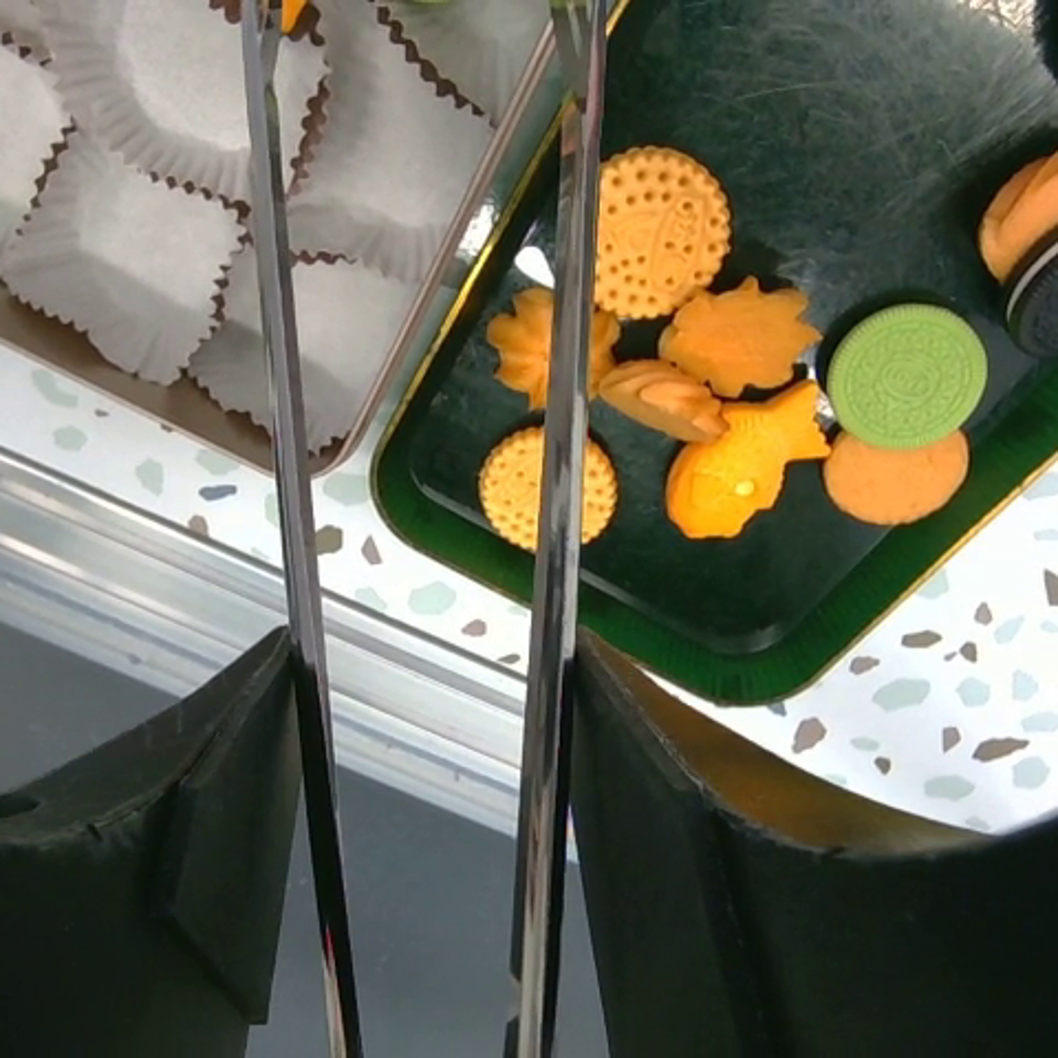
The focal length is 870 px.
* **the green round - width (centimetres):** 4.4
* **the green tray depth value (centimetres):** 25.1
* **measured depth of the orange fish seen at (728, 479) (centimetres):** 28.3
